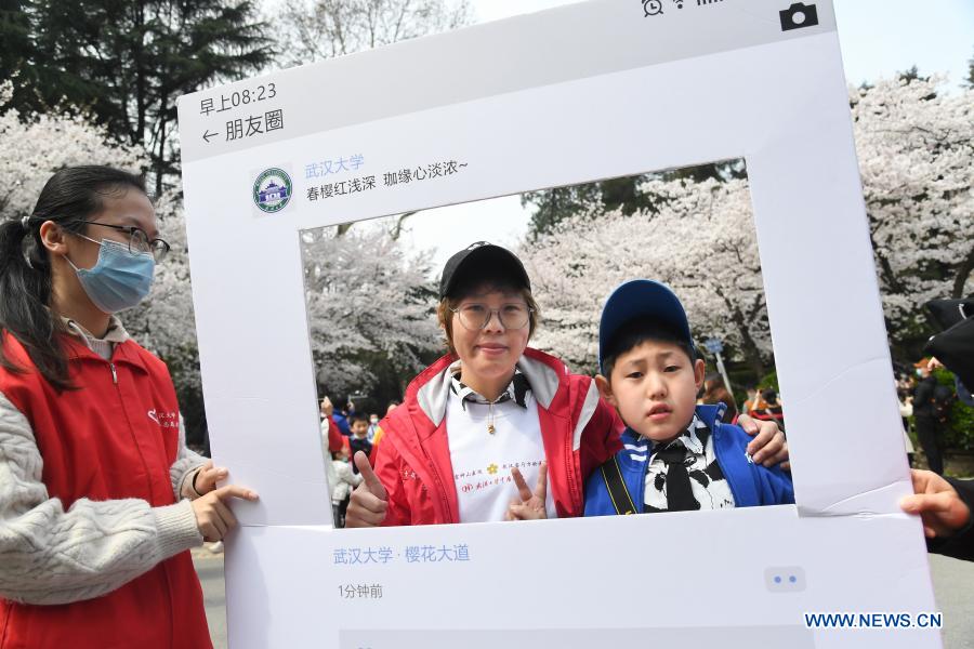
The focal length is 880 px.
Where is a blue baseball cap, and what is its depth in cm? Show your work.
Pixel: (641, 307)
Edge pixels: (600, 320), (682, 304)
Size in pixels = sqrt((682 - 600)^2 + (320 - 304)^2) = 84 px
Actual size ≈ 14.9 cm
Distance = focal length * actual size / size in pixels = 880 * 14.9 / 84 = 156.1 cm
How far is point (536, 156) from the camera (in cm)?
131.2
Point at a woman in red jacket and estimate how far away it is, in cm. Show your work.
Pixel: (491, 414)
Edge pixels: (345, 518), (563, 366)
Size in pixels = sqrt((563 - 345)^2 + (518 - 366)^2) = 266 px
Actual size ≈ 47.9 cm
Distance = focal length * actual size / size in pixels = 880 * 47.9 / 266 = 158.5 cm
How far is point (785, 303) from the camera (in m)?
1.227
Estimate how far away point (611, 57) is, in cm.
129.8
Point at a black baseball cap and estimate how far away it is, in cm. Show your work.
Pixel: (482, 267)
Edge pixels: (443, 270), (523, 264)
Size in pixels = sqrt((523 - 443)^2 + (270 - 264)^2) = 80 px
Actual size ≈ 14.6 cm
Distance = focal length * actual size / size in pixels = 880 * 14.6 / 80 = 160.6 cm
